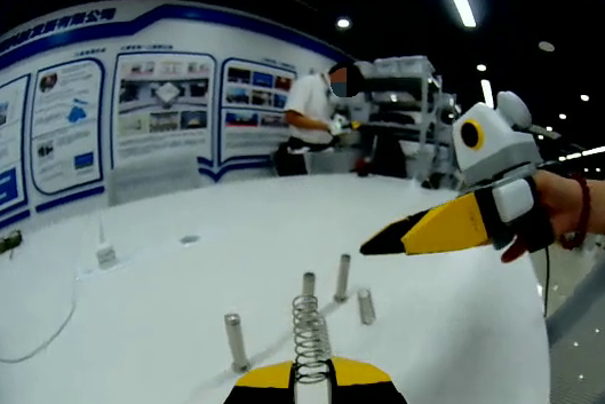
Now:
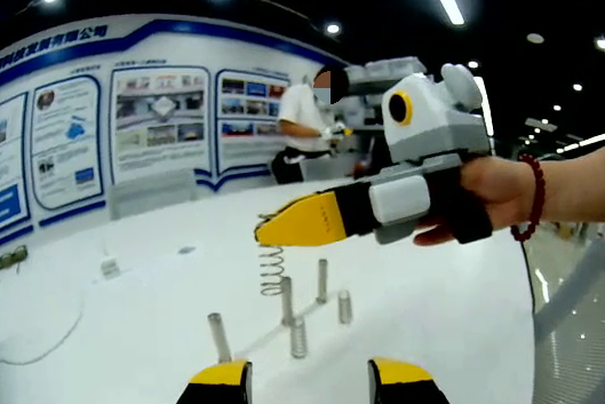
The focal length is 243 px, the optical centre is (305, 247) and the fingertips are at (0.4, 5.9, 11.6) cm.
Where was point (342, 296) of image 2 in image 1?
[362, 295]
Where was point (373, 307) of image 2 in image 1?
[395, 308]
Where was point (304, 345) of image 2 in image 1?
[328, 346]
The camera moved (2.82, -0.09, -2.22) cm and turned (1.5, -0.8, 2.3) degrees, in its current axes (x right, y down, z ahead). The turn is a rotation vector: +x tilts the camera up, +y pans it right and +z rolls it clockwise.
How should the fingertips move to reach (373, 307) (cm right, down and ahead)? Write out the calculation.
In image 1: (395, 308)
Lens distortion: too large to triangulate
Depth ≈ 29.6 cm
Right of the camera ≈ 8.8 cm
Down from the camera ≈ 7.7 cm
Offset = (right, down, depth) − fingertips = (8.8, 7.7, 29.6) − (0.4, 5.9, 11.6) = (8.4, 1.8, 18.0) cm
Between the fingers? no
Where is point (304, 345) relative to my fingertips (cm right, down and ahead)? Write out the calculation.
In image 1: (328, 346)
Lens distortion: small
Without the rotation = (328, 346) rotated by (-1.5, 0.8, -2.3) degrees = (336, 353)
Shift in x = 336 − 304 = 32 px
Pixels from centre = 336 − 305 = 31 px
Depth = (focal length × move right − pixels from centre × move ahead) ÷ shift = (243 × 2.82 − 31 × (-2.22)) ÷ 32 = (685.26 − (-68.82)) ÷ 32 = 754.08 ÷ 32 = 23.6 cm
Right of the camera ≈ 0.0 cm
Down from the camera ≈ 10.1 cm
Offset = (right, down, depth) − fingertips = (0.0, 10.1, 23.6) − (0.4, 5.9, 11.6) = (-0.4, 4.2, 12.0) cm
Between the fingers? no
